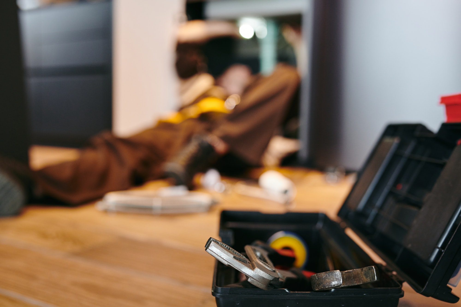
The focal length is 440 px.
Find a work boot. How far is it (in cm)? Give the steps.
Pixel: (190, 161)
Edge pixels: (172, 179), (209, 142)
Span in the image = √((209 − 172)² + (179 − 142)²) = 52 px
Real span ≈ 20.6 cm
Distance from the camera = focal length × real span ÷ span in the image = 440 × 20.6 ÷ 52 = 174.3 cm
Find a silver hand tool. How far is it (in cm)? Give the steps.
Pixel: (249, 264)
Edge pixels: (206, 243), (295, 277)
Span in the image = √((295 − 206)² + (277 − 243)²) = 95 px
Real span ≈ 12.4 cm
Distance from the camera = focal length × real span ÷ span in the image = 440 × 12.4 ÷ 95 = 57.4 cm
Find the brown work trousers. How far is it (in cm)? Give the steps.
Pixel: (168, 139)
Edge pixels: (41, 189), (297, 84)
Span in the image = √((297 − 41)² + (189 − 84)²) = 277 px
Real span ≈ 118.9 cm
Distance from the camera = focal length × real span ÷ span in the image = 440 × 118.9 ÷ 277 = 188.9 cm
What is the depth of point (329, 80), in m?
1.463
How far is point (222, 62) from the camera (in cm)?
265.1
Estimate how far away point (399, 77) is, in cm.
126.0
